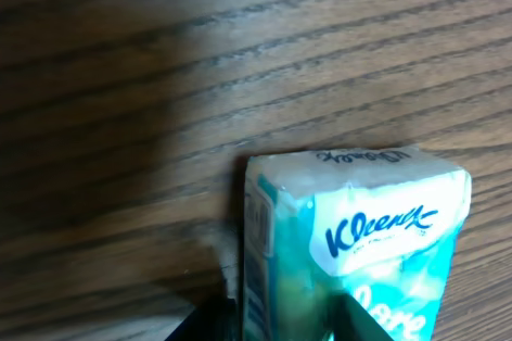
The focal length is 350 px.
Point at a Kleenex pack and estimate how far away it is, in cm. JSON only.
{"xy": [356, 212], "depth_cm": 7.3}
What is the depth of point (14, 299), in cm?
7.7
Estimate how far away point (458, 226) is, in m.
0.089
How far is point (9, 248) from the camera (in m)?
0.073
